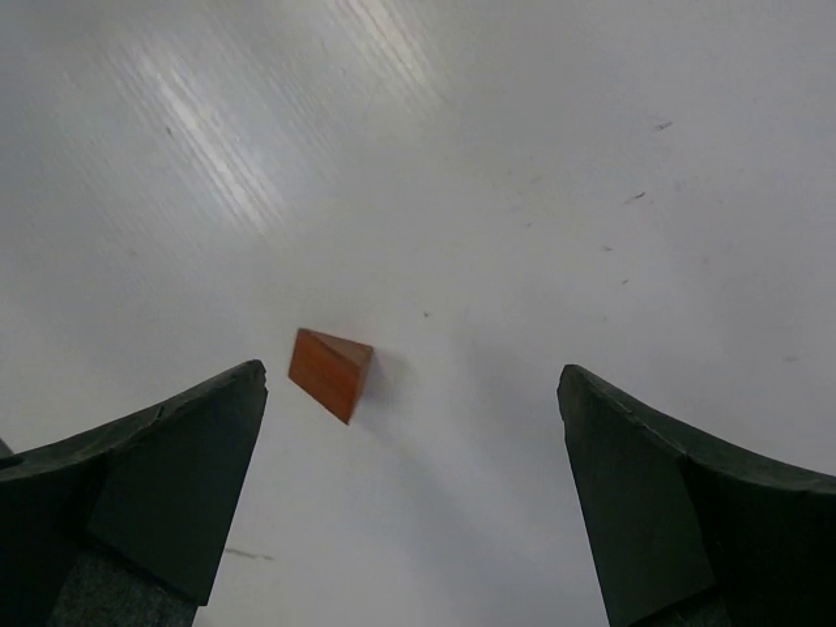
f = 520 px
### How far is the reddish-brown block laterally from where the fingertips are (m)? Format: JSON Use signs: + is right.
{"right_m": -0.044}

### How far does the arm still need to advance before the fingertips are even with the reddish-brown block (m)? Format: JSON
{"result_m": 0.061}

